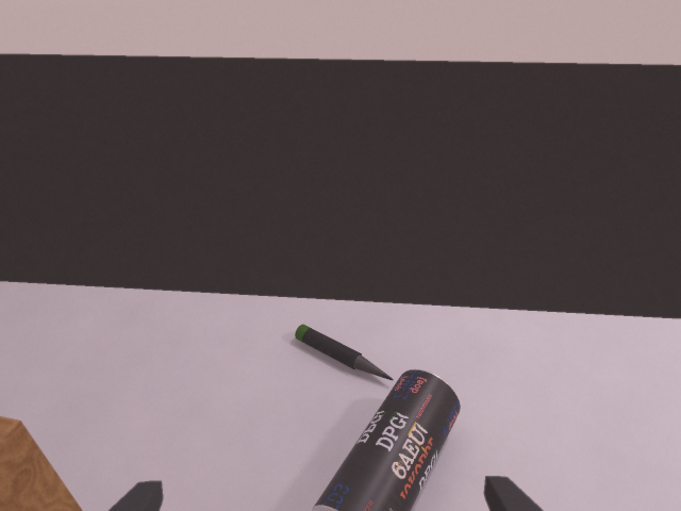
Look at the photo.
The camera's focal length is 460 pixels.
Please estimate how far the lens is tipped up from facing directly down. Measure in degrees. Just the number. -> 54
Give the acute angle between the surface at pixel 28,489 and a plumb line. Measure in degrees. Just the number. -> 0
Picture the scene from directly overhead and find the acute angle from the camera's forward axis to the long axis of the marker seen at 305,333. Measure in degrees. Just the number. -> 55
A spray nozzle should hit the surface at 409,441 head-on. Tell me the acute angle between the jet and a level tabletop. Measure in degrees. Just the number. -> 69
